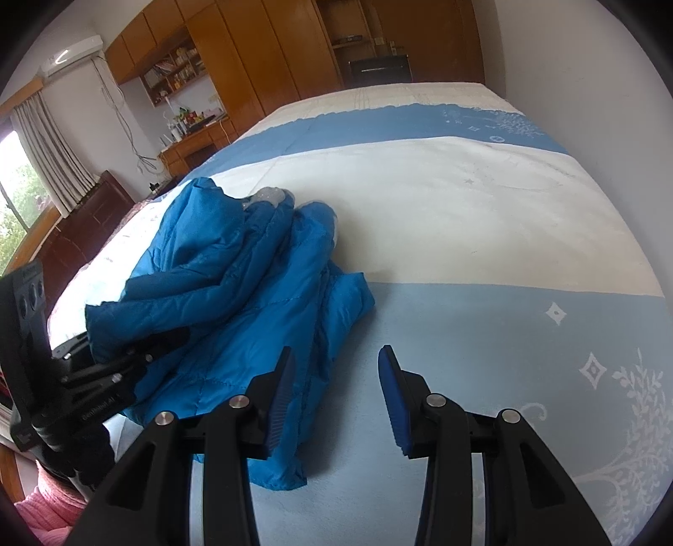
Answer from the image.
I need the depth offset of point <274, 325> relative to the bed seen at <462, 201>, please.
-10.1 centimeters

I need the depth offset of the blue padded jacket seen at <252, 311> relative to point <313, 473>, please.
5.0 centimeters

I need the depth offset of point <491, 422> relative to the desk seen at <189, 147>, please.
-206.4 centimeters

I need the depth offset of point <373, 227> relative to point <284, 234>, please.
5.9 centimeters

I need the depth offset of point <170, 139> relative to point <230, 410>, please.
216.5 centimeters

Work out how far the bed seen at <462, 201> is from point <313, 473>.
32.4 centimeters

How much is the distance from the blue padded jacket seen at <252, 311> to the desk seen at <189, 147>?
282.1 centimeters

